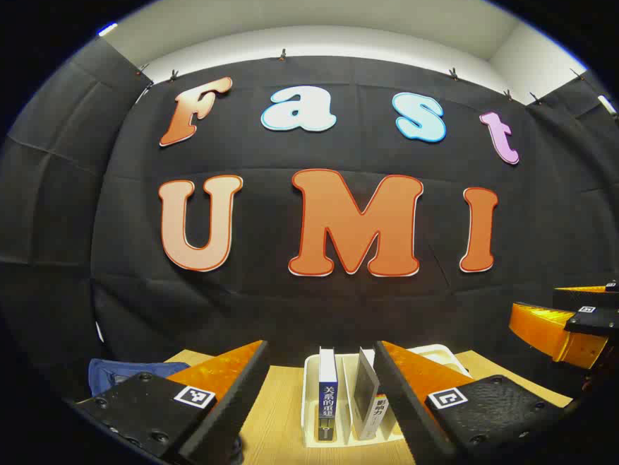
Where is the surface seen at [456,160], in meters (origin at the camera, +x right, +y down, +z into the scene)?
(0.484, -0.280, 0.603)

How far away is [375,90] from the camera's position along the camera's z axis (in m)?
0.625

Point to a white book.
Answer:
(369,403)

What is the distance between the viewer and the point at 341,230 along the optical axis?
1.954 feet

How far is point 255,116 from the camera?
628 millimetres

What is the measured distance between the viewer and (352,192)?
0.602 meters

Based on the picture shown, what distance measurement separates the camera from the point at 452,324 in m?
0.575

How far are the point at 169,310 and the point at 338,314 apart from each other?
586mm

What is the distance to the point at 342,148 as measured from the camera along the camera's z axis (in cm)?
61.2

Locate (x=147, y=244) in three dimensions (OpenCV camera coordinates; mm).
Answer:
(-555, 39, 631)

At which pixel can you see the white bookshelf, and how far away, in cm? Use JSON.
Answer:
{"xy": [311, 403], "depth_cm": 44.5}

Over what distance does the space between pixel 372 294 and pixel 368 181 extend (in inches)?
14.27

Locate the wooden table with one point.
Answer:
[279,431]

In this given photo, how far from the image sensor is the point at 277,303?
62.2 cm

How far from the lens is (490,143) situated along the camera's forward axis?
60.7 cm

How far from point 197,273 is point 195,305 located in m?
0.133

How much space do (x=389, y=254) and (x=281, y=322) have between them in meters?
0.394
